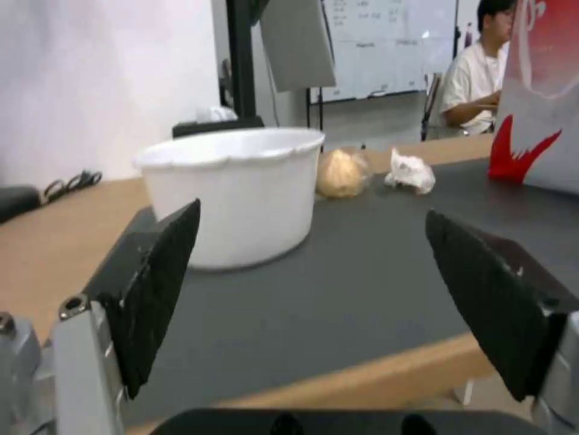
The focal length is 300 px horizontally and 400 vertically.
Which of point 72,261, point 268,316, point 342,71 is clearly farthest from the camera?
point 342,71

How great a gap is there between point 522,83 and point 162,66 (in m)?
0.750

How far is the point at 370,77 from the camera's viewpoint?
293.4 cm

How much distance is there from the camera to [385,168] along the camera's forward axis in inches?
25.90

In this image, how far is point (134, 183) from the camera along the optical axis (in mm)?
678

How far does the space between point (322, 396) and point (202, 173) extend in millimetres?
173

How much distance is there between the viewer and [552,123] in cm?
39.6

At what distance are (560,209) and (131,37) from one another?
0.880 metres

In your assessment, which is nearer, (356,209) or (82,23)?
(356,209)

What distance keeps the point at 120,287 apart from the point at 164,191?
0.220 m

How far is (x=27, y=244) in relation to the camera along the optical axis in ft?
1.329

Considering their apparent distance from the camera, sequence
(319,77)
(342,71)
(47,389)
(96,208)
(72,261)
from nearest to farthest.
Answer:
(47,389) → (72,261) → (96,208) → (319,77) → (342,71)

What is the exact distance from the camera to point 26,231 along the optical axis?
0.446m

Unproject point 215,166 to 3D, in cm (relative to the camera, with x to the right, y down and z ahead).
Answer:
(-6.7, -3.6, 26.3)

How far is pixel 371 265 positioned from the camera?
0.975ft

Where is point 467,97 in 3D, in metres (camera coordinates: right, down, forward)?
(1.219, -0.626, 1.995)

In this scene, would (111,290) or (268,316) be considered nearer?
(111,290)

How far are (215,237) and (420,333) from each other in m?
0.192

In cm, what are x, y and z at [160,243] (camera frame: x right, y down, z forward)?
(-4.3, 0.6, 9.6)

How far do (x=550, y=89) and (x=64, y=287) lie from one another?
2.038 feet

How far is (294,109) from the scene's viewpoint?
2.954 metres

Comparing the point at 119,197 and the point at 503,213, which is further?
the point at 119,197

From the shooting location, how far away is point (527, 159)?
44.4cm
